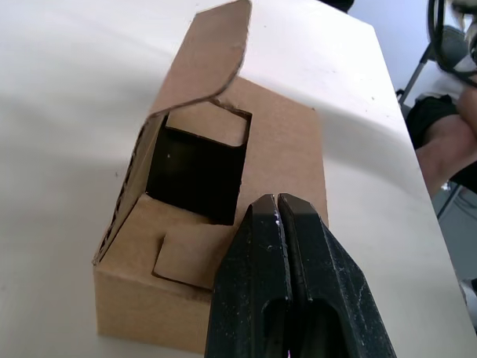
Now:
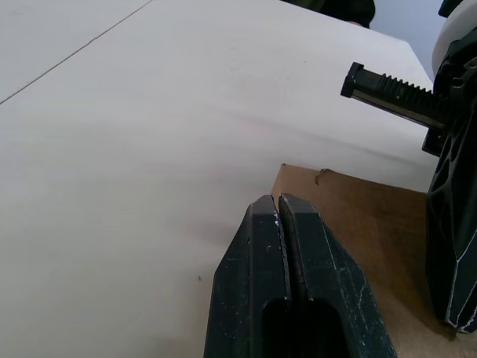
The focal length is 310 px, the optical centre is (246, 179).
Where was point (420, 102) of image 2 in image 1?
moved
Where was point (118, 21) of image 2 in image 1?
out of view
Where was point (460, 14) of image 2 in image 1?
out of view
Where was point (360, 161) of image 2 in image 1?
hidden
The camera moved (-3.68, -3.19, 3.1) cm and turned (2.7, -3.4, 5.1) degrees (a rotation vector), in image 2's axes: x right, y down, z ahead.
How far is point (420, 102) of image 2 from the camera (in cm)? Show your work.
Match in image 1: it moved, so can't triangulate
Estimated depth ≈ 12.8 cm
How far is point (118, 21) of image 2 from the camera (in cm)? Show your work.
Match in image 1: out of view, so can't triangulate
Estimated depth ≈ 35.4 cm
